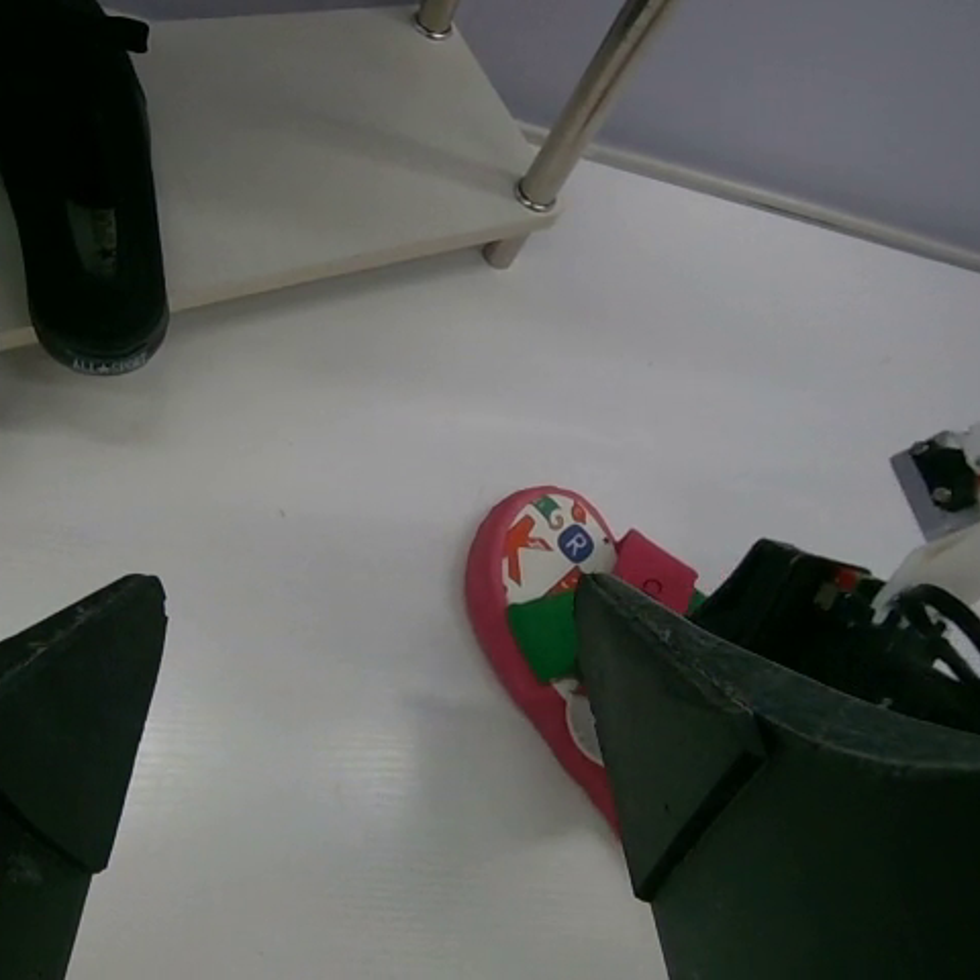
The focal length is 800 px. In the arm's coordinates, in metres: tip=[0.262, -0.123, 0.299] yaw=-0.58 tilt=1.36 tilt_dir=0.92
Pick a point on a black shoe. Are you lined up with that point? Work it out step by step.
Black shoe: pixel (52, 86)
Spot straight below the gripper: (218, 782)
Error right in the image ≈ -0.125 m
Error up in the image ≈ 0.314 m
Image right, in the arm's axes = (cos(yaw), sin(yaw)) = (cos(-0.58), sin(-0.58)) = (0.836, -0.548)
Image up, in the arm's axes = (-sin(yaw), cos(yaw)) = (0.548, 0.836)
Move = error right × image right + error up × image up = -0.125 × (0.836, -0.548) + 0.314 × (0.548, 0.836) = (0.068, 0.331) m
New position = tip + move = (0.262, -0.123) + (0.068, 0.331) = (0.330, 0.208) m
Length of the move = √(0.068² + 0.331²) = 0.338 m
Lined up (within 0.02 m)? 0.338 ≥ 0.02, so no
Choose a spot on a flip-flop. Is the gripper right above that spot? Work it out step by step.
Flip-flop: pixel (546, 535)
Spot straight below the gripper: (218, 782)
Error right in the image ≈ 0.173 m
Error up in the image ≈ 0.138 m
Image right, in the arm's axes = (cos(yaw), sin(yaw)) = (cos(-0.58), sin(-0.58)) = (0.836, -0.548)
Image up, in the arm's axes = (-sin(yaw), cos(yaw)) = (0.548, 0.836)
Move = error right × image right + error up × image up = 0.173 × (0.836, -0.548) + 0.138 × (0.548, 0.836) = (0.220, 0.021) m
New position = tip + move = (0.262, -0.123) + (0.220, 0.021) = (0.482, -0.102) m
Length of the move = √(0.220² + 0.021²) = 0.221 m
Lined up (within 0.02 m)? 0.221 ≥ 0.02, so no
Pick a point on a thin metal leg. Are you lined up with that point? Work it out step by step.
Thin metal leg: pixel (586, 111)
Spot straight below the gripper: (218, 782)
Error right in the image ≈ 0.161 m
Error up in the image ≈ 0.356 m
Image right, in the arm's axes = (cos(yaw), sin(yaw)) = (cos(-0.58), sin(-0.58)) = (0.836, -0.548)
Image up, in the arm's axes = (-sin(yaw), cos(yaw)) = (0.548, 0.836)
Move = error right × image right + error up × image up = 0.161 × (0.836, -0.548) + 0.356 × (0.548, 0.836) = (0.330, 0.209) m
New position = tip + move = (0.262, -0.123) + (0.330, 0.209) = (0.592, 0.086) m
Length of the move = √(0.330² + 0.209²) = 0.391 m
Lined up (within 0.02 m)? 0.391 ≥ 0.02, so no
